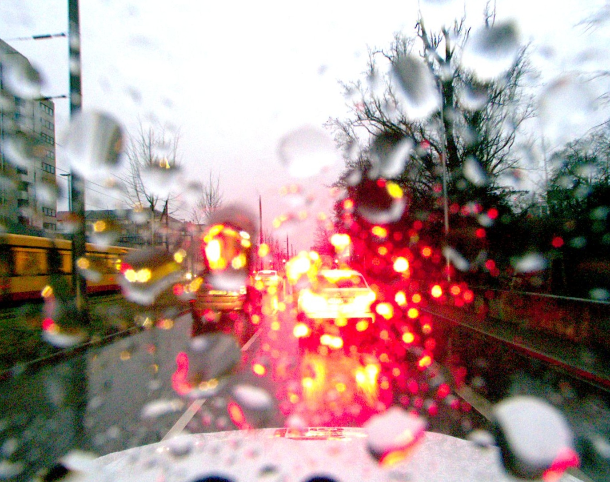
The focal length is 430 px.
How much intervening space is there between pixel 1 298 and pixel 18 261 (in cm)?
172

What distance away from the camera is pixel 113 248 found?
26.8m

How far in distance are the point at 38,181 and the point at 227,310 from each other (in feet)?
257

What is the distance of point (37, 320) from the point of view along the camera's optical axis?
12239mm

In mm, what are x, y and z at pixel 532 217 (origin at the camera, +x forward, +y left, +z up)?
(11340, -5929, 591)

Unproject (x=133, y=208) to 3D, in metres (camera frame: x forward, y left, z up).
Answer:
(15.81, 6.25, 1.14)

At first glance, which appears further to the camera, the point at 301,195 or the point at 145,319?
the point at 301,195

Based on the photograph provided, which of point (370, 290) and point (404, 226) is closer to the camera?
point (370, 290)

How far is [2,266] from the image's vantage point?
1675 cm

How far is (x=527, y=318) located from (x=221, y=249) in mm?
7680

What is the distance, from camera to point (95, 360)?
7193 millimetres

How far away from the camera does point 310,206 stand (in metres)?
67.6

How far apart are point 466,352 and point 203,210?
67.1 ft

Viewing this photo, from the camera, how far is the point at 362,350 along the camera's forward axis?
9031mm

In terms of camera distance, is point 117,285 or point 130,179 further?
point 117,285

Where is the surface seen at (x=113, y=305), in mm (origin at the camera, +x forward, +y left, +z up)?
(17817, 7987, -2682)

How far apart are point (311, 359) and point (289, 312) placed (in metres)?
1.09

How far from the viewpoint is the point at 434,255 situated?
68.6ft

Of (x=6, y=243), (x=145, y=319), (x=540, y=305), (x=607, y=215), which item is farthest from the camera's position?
(x=6, y=243)

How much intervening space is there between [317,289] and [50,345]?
17.4 feet

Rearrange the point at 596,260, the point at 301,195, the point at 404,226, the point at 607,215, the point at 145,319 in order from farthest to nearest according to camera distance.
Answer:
1. the point at 301,195
2. the point at 404,226
3. the point at 596,260
4. the point at 145,319
5. the point at 607,215

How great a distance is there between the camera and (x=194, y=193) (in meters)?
25.6

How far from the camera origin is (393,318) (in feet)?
30.0
